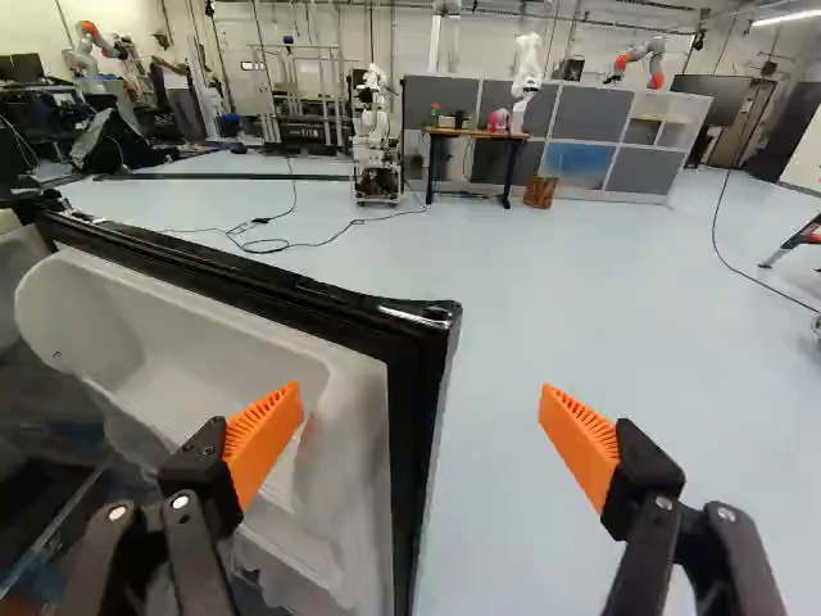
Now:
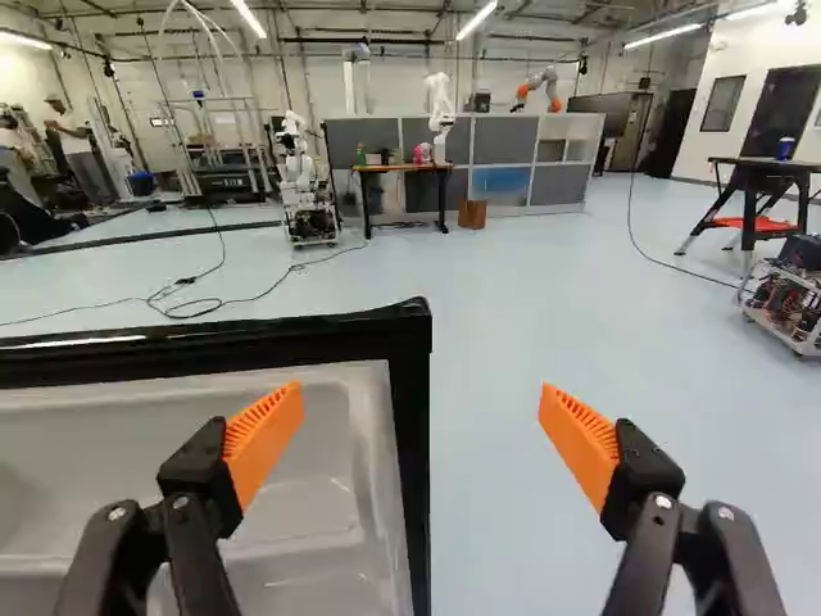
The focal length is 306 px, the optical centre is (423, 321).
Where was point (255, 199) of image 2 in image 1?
[327, 152]
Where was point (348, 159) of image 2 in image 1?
[421, 119]
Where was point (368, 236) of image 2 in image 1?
[429, 202]
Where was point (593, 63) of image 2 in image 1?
[711, 38]
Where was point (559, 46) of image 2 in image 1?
[675, 15]
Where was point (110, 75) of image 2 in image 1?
[210, 14]
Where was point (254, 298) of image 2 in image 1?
[317, 244]
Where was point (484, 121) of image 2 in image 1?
[572, 90]
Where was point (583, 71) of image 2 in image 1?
[697, 46]
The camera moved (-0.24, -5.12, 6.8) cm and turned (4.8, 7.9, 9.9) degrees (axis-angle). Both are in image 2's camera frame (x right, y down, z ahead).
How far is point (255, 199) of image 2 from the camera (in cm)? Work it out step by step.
In image 1: (327, 152)
Lens distortion: small
Corrected for the turn = (327, 152) rotated by (-4.8, -7.9, -9.9) degrees = (257, 198)
Parallax in x = 257 - 255 = 2 px, too small to triangulate
Depth ≈ 506.5 cm
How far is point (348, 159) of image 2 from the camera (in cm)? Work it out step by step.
In image 1: (421, 119)
Lens distortion: small
Corrected for the turn = (421, 119) rotated by (-4.8, -7.9, -9.9) degrees = (348, 157)
Parallax in y = 157 - 159 = -2 px, too small to triangulate
Depth ≈ 326.1 cm
